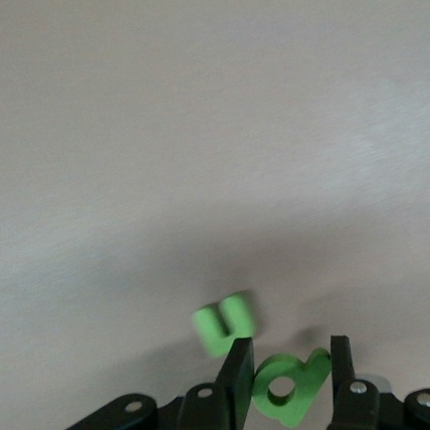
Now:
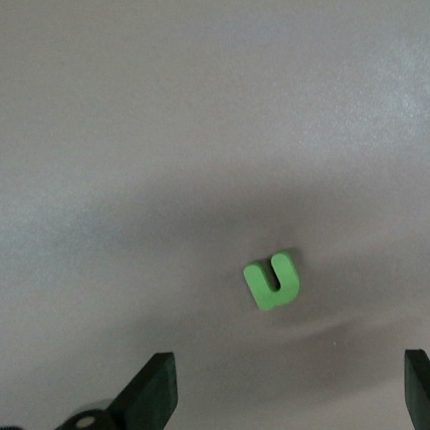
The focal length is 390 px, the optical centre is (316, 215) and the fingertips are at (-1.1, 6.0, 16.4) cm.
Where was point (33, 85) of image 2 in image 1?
out of view
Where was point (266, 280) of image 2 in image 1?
[216, 325]
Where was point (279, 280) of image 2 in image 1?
[230, 324]
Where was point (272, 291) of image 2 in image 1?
[222, 337]
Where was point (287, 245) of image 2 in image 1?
[240, 288]
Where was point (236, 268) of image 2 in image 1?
[187, 313]
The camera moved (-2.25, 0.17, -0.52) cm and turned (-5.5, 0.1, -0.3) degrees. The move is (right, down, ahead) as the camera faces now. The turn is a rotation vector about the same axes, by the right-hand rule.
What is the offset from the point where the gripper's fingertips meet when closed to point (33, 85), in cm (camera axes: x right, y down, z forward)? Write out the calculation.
In image 1: out of view, so can't triangulate
Depth by eye ~ 18.1 cm
Right of the camera ~ -13.3 cm
Down from the camera ~ -6.1 cm
Offset = (right, down, depth) - fingertips = (-13.3, -6.1, 18.1) - (-1.1, 6.0, 16.4) = (-12.2, -12.1, 1.7) cm
Between the fingers? no
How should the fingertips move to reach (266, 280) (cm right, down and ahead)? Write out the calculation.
In image 1: (216, 325)
Lens distortion: small
Without the rotation = (216, 325) rotated by (5.5, -0.1, 0.3) degrees = (217, 285)
Shift in x = 217 - 266 = -49 px
Pixels from centre = 217 - 316 = -99 px
Depth = (focal length * move right - pixels from centre * move ahead) / shift = (390 * (-2.25) - (-99) * (-0.52)) / (-49) = (-877.5 - 51.48) / (-49) = -928.98 / (-49) = 19.0 cm
Right of the camera = (x - centre x) * depth / focal length = (266 - 316) * 19.0 / 390 = -2.4 cm
Down from the camera = (y - centre y) * depth / focal length = (280 - 215) * 19.0 / 390 = 3.2 cm
Offset = (right, down, depth) - fingertips = (-2.4, 3.2, 19.0) - (-1.1, 6.0, 16.4) = (-1.3, -2.8, 2.6) cm
Between the fingers? no
